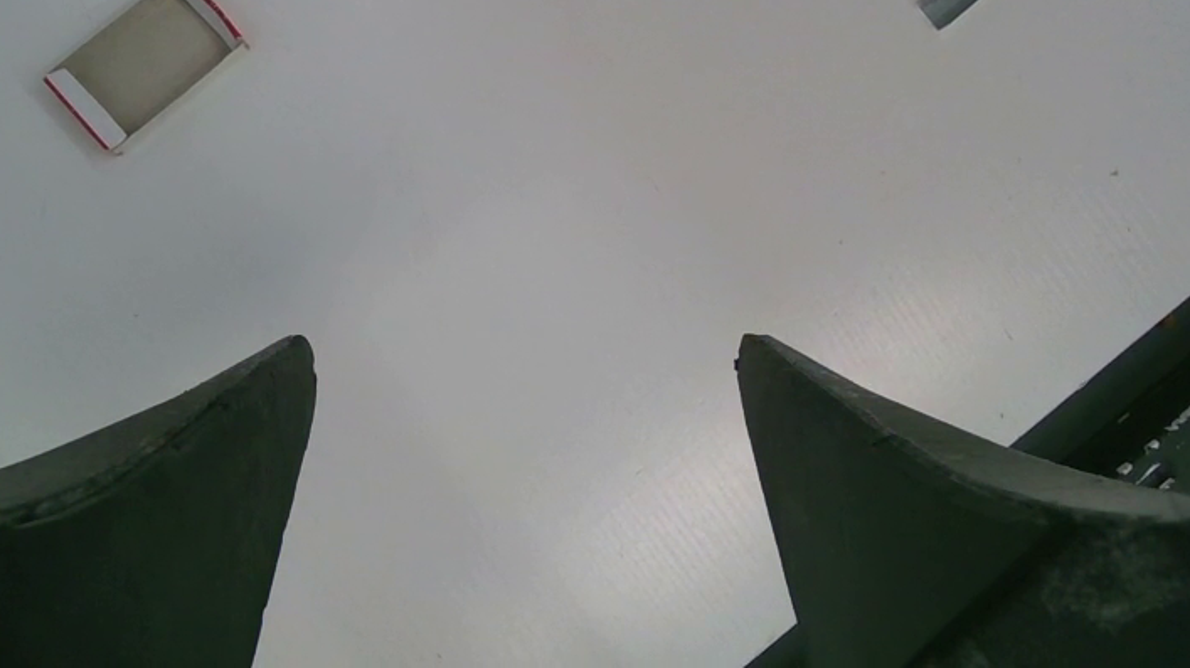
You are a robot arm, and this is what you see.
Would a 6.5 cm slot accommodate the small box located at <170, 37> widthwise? yep
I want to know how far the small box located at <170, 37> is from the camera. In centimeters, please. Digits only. 28.9
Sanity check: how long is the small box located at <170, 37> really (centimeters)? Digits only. 7.0
